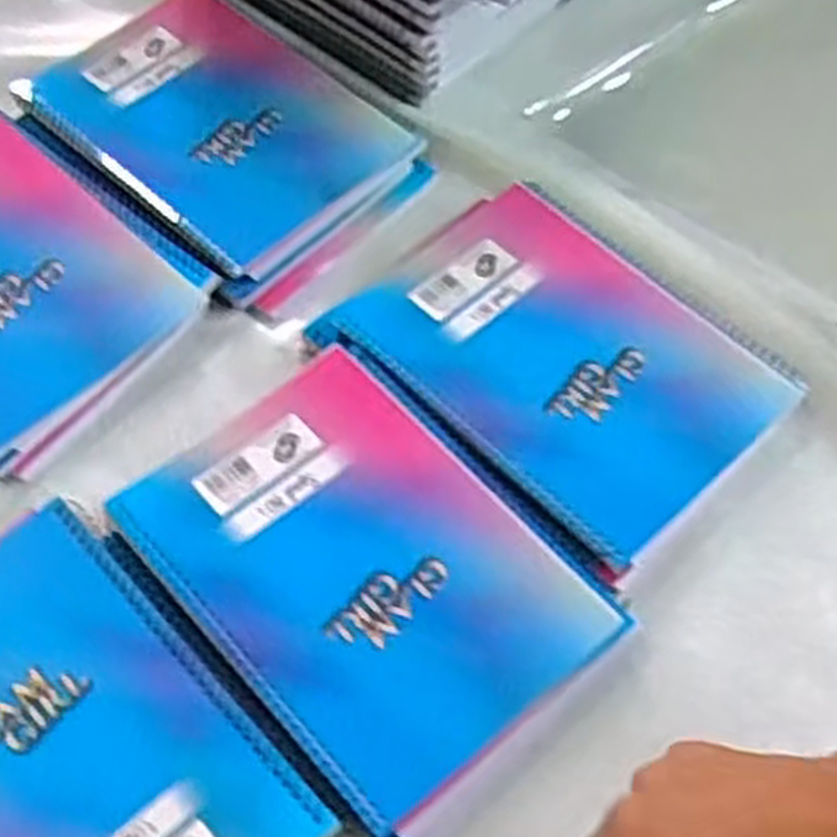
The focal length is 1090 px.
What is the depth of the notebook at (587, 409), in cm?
57.3
